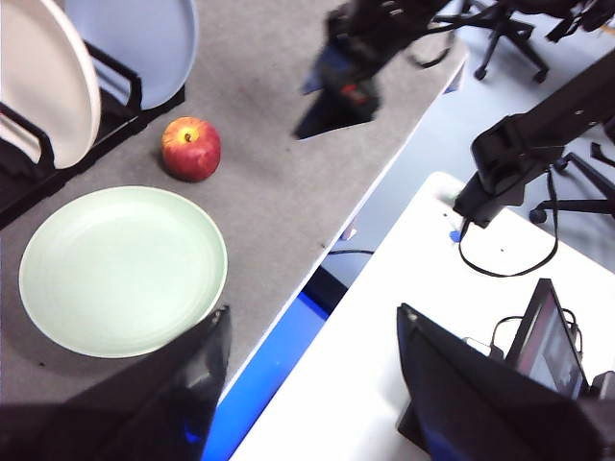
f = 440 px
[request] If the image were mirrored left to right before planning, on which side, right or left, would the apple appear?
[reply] right
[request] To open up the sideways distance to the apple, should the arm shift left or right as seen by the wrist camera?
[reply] right
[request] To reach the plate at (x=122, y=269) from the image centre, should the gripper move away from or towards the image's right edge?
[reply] away from
